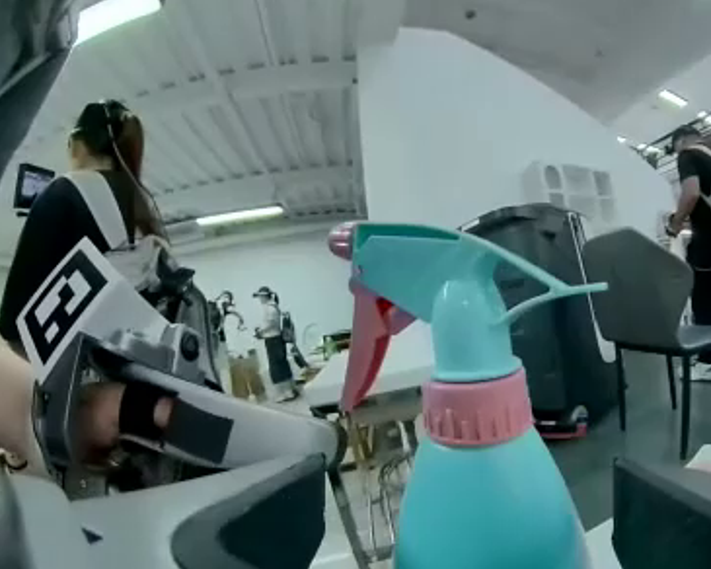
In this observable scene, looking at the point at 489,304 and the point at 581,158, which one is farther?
the point at 581,158

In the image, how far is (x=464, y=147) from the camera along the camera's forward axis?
2247 mm

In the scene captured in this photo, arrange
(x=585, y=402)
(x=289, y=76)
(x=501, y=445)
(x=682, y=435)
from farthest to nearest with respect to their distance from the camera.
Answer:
1. (x=289, y=76)
2. (x=585, y=402)
3. (x=682, y=435)
4. (x=501, y=445)

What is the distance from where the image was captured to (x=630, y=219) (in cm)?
213.9

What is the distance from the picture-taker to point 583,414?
0.859 m

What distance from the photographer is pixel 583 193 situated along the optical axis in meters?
2.115

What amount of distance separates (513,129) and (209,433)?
3.002 metres

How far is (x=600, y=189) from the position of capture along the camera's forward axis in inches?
84.16

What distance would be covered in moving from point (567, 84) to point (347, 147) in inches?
157.09

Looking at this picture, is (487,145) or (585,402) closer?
(585,402)

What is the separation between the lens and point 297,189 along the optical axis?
154.24 inches

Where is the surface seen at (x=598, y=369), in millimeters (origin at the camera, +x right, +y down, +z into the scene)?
(1040, 364, 943)

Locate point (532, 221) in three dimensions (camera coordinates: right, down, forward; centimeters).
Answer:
(68.9, -27.8, 102.8)

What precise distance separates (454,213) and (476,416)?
230.0 cm

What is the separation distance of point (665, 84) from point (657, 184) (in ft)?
8.175

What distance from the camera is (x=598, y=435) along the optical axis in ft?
2.585

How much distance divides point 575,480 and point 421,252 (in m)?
1.038

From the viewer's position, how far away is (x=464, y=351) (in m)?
0.076

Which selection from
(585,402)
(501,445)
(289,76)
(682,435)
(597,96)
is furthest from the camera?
(597,96)

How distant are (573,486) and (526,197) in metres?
2.331

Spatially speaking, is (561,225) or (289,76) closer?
(561,225)

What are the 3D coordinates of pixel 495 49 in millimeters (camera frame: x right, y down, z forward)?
(1791, -3694, 3576)

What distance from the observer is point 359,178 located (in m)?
3.523
